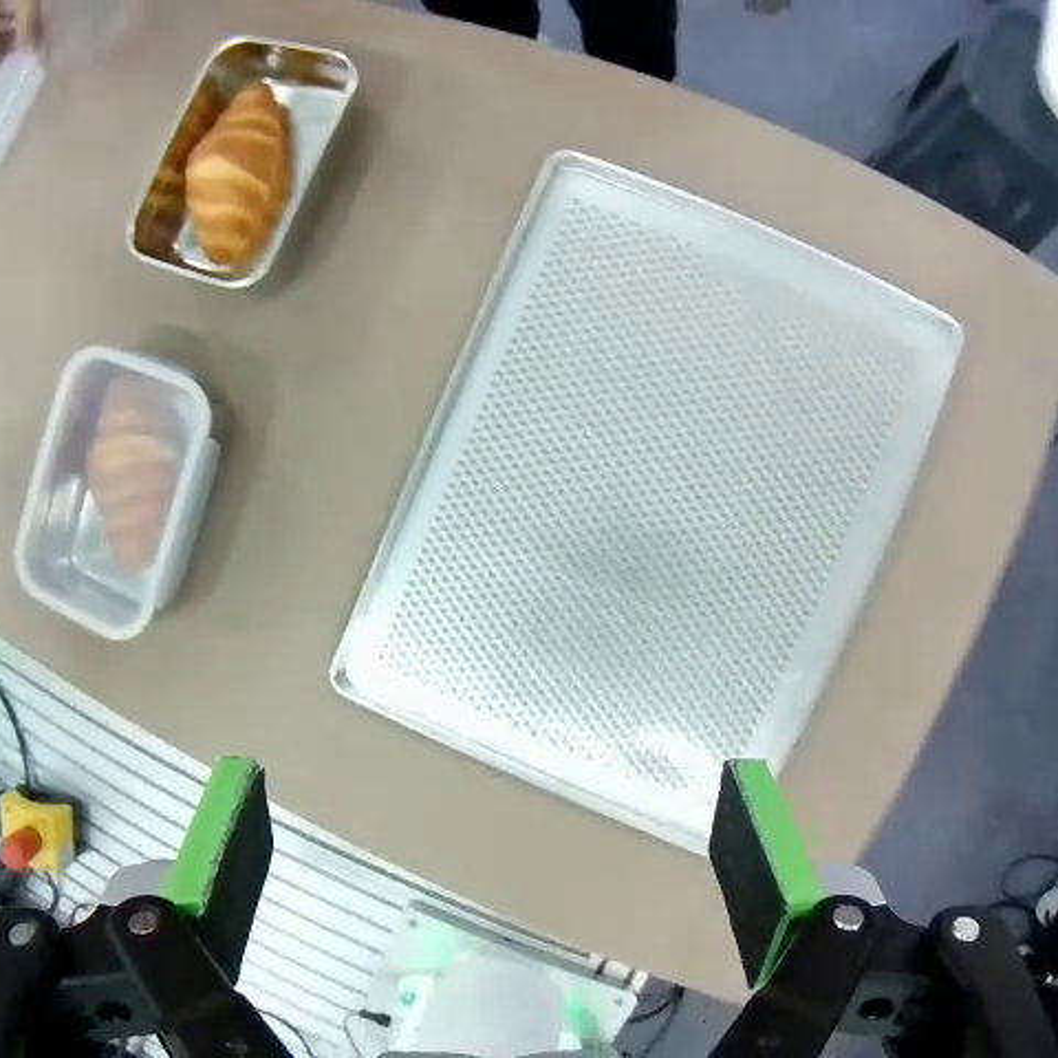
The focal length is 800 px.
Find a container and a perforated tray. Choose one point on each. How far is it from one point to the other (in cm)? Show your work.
Container: at (69, 571), depth ≈ 56.0 cm
Perforated tray: at (657, 490), depth ≈ 51.6 cm
Gap in the image plane ≈ 44.0 cm
Depth gap = 56.0 − 51.6 = 4.4 cm
Distance = √(gap in the image plane² + depth gap²) = √(44.0² + 4.4²) = 44.2 cm
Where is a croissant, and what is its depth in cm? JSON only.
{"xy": [241, 164], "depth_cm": 49.9}
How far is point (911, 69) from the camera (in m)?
1.282
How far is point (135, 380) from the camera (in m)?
0.540
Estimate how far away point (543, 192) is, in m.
0.509
